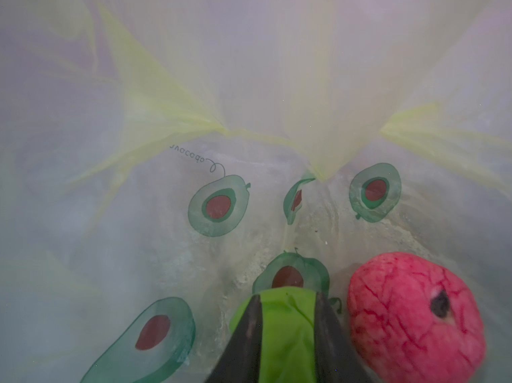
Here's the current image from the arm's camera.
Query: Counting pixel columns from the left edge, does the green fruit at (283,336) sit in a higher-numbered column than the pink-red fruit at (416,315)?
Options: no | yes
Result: no
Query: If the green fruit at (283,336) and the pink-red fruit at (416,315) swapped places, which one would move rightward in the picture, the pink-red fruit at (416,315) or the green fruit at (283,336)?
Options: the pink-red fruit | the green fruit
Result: the green fruit
